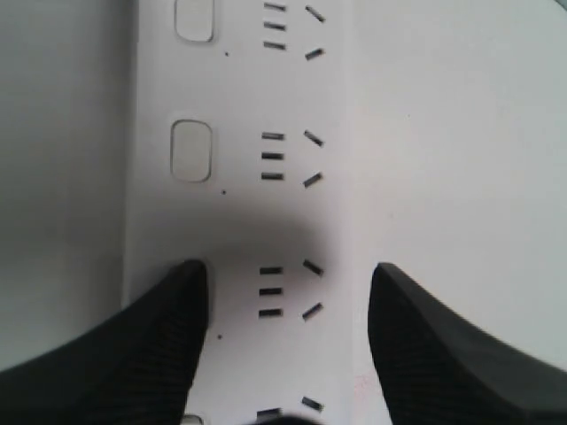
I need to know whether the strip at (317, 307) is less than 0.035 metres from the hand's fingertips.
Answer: Yep
